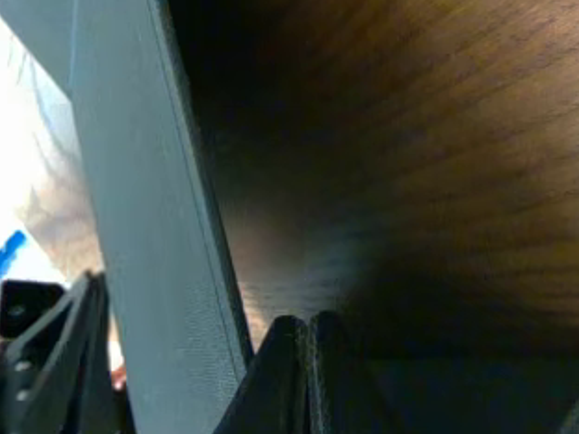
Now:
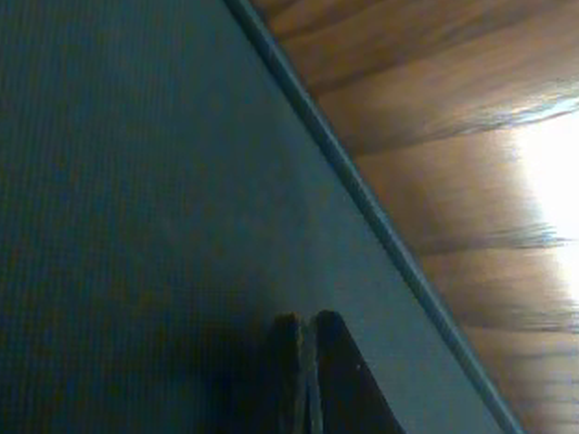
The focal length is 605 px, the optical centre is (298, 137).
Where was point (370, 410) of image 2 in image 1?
on the gripper
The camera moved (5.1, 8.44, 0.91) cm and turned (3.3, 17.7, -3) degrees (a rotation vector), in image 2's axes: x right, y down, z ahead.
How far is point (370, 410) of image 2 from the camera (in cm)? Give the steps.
Match in image 1: it moves with the camera, so can't triangulate
Estimated depth ≈ 6.3 cm
